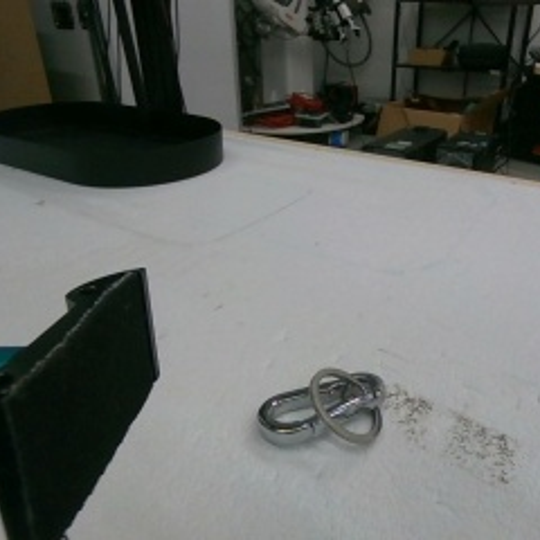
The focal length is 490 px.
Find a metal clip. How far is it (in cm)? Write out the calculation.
Pixel: (349, 397)
Edges: (259, 408), (378, 405)
Size in the image = √((378 - 259)² + (408 - 405)²) = 119 px
Real size ≈ 4.3 cm
Distance from the camera = focal length × real size / size in the image = 490 × 4.3 / 119 = 17.7 cm
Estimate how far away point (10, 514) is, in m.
0.055
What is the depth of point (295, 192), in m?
0.392
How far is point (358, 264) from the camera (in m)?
0.283
